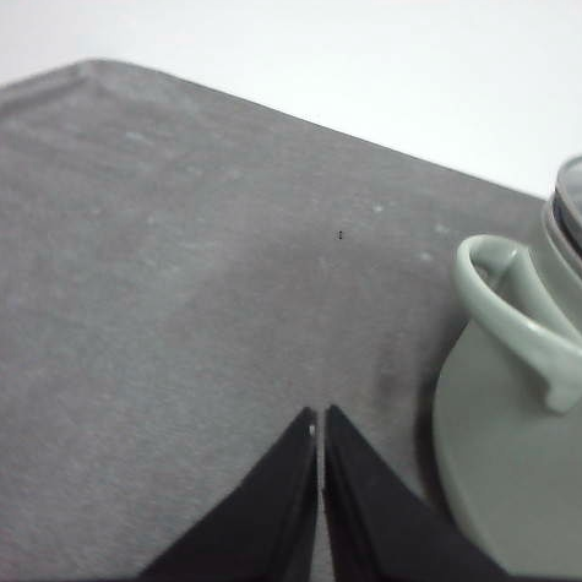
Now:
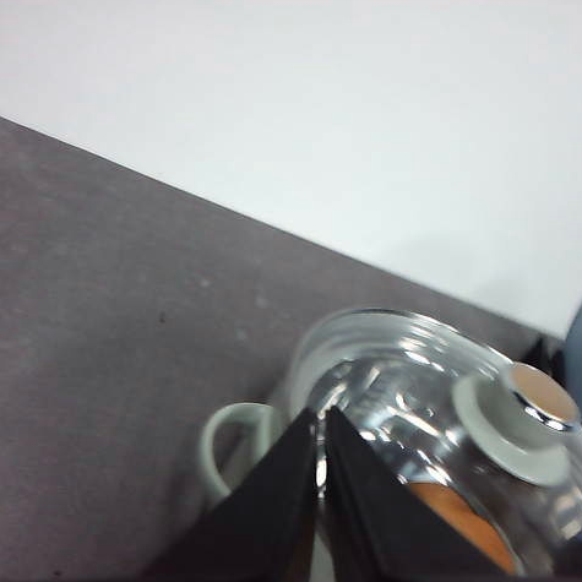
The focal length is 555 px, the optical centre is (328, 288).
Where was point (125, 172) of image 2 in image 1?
[285, 117]
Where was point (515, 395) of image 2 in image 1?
out of view
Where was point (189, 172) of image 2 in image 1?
[349, 110]
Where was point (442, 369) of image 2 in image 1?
out of view
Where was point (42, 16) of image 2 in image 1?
out of view
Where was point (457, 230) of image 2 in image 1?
out of view
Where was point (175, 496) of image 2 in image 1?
[384, 398]
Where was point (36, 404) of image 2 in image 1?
[226, 298]
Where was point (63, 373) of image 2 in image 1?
[249, 273]
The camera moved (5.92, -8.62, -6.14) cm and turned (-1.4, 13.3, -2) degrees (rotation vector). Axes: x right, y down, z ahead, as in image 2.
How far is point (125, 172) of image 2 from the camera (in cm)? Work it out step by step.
Match in image 1: (285, 117)
Lens distortion: small
Corrected for the turn = (285, 117) rotated by (1.4, -13.3, 2) degrees = (156, 90)
Parallax in y = 90 - 172 = -82 px
Pixels from centre = 90 - 288 = -198 px
Depth = (focal length × move down - pixels from centre × move ahead) / parallax = (555 × (-8.62) - (-198) × (-6.14)) / (-82) = (-4784.1 - 1215.72) / (-82) = -5999.82 / (-82) = 73.2 cm
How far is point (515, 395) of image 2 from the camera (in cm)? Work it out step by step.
Match in image 1: out of view, so can't triangulate
Depth by eye ≈ 27.9 cm
